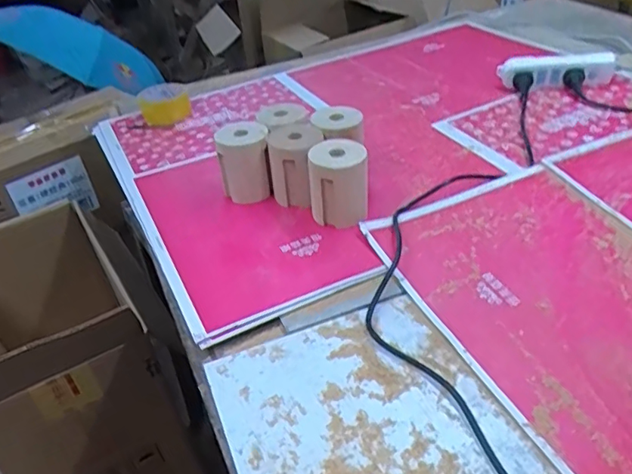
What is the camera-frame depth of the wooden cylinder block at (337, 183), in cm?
77.4
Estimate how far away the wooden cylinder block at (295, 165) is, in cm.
81.3
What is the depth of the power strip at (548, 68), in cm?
104.2
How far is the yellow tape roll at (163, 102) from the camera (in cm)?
111.3
